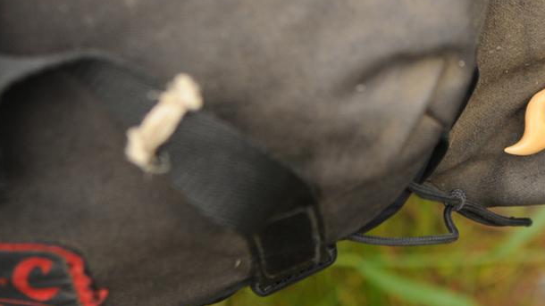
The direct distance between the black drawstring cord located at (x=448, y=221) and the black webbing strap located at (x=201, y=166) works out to 147 millimetres.
